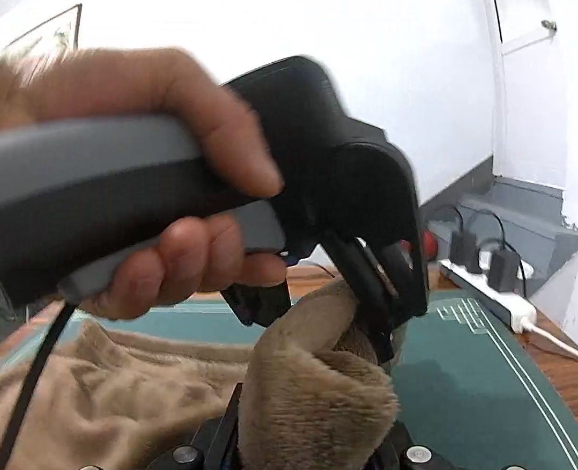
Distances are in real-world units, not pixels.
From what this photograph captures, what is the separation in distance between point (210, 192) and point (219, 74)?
2.104 metres

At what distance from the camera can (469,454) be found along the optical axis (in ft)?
0.681

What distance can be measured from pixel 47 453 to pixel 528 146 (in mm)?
2168

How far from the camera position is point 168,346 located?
34.8 centimetres

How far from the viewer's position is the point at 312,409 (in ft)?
0.245

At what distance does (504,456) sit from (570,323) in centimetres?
136.7

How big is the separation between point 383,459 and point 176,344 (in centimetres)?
32.7

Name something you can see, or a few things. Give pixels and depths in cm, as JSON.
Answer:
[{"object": "white power strip", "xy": [486, 292], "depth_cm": 47.5}]

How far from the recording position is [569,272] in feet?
3.438

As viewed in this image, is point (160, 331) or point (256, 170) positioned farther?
point (160, 331)

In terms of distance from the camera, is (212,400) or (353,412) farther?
(212,400)

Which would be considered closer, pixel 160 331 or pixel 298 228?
pixel 298 228

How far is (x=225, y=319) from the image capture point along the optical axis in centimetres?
48.4

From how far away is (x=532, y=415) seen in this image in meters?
0.235

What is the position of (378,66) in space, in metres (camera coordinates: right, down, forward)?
(0.530, -1.077, 1.827)

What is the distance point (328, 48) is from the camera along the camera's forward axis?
1.823 meters

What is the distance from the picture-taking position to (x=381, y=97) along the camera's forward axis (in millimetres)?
1881

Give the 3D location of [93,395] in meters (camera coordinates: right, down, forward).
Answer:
(-0.205, 0.153, 0.268)
